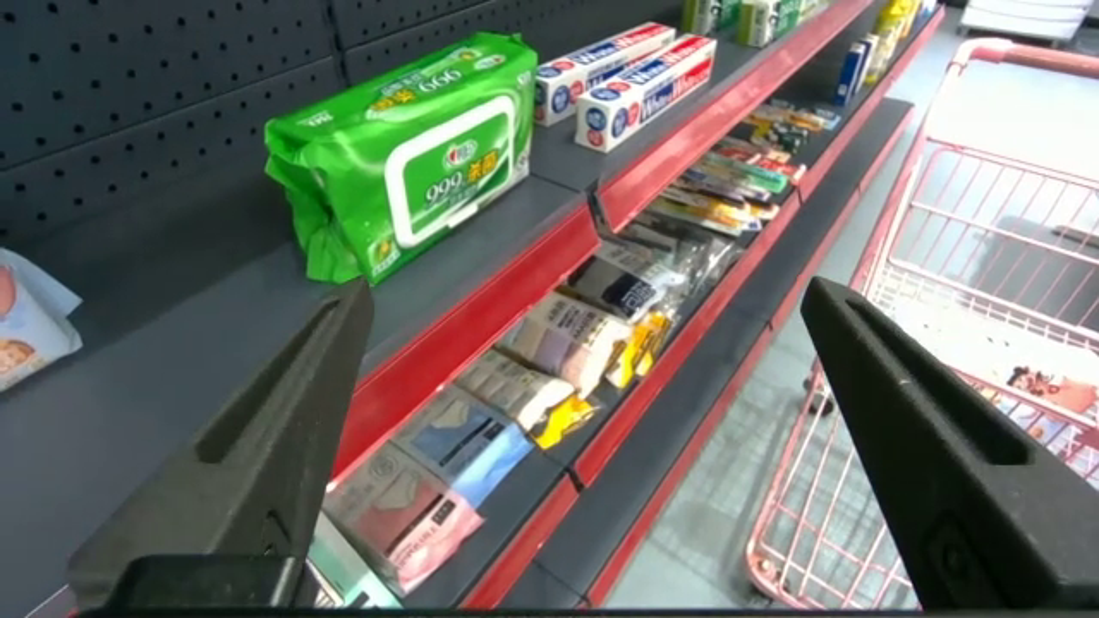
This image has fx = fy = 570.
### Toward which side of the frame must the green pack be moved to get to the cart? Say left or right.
right

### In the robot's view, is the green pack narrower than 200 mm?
yes

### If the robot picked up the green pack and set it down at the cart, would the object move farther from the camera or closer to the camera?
farther

